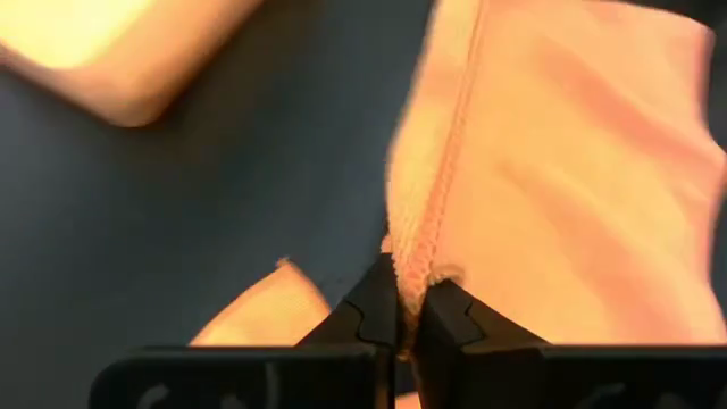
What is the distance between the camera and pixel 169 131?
0.257 metres

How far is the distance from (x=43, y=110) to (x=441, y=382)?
1.081ft

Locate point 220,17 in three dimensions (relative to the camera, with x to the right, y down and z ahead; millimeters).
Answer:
(-103, -135, 258)

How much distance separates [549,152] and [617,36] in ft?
0.399

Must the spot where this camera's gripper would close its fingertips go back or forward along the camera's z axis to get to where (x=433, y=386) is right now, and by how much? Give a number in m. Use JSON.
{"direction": "back", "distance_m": 0.035}

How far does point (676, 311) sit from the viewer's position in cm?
20.4

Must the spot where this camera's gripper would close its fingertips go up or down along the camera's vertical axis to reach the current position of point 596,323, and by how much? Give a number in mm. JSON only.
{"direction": "down", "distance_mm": 45}

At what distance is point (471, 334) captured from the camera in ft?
0.201

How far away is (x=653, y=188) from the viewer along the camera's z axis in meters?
0.236

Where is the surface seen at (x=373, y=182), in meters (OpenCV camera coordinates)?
(0.005, -0.017, 0.245)

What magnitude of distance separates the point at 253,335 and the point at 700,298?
0.252 meters

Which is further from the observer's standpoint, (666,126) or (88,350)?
(666,126)

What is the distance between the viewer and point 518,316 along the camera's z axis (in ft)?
0.670

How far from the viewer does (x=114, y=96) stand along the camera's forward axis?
0.227 meters

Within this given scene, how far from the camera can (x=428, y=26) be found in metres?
0.297

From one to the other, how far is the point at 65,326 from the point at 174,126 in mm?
140

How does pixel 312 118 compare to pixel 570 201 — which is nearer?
pixel 570 201

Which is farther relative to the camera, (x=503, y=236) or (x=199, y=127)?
(x=199, y=127)

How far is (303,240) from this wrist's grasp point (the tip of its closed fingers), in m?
0.129

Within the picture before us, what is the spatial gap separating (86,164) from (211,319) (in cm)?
14.2

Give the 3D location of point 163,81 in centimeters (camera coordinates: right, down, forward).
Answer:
(-13.5, -8.4, 24.2)

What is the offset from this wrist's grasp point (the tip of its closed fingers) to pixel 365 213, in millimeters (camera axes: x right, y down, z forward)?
(-11, -16, 127)

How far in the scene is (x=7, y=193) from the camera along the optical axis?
0.237m

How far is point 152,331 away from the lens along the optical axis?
0.679 ft

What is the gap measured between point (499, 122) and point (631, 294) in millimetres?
128
